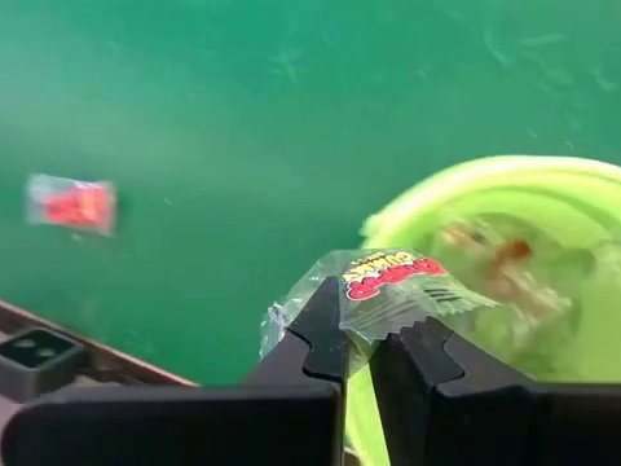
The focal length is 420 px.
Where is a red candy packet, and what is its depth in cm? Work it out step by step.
Pixel: (69, 202)
Edges: (69, 226), (74, 180)
Apparent size = √((74 - 69)² + (226 - 180)²) = 46 px
Real size ≈ 3.5 cm
Depth = focal length × real size / apparent size = 420 × 3.5 / 46 = 32.0 cm
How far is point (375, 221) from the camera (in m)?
0.156
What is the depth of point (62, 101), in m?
0.309
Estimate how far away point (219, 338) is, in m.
0.293
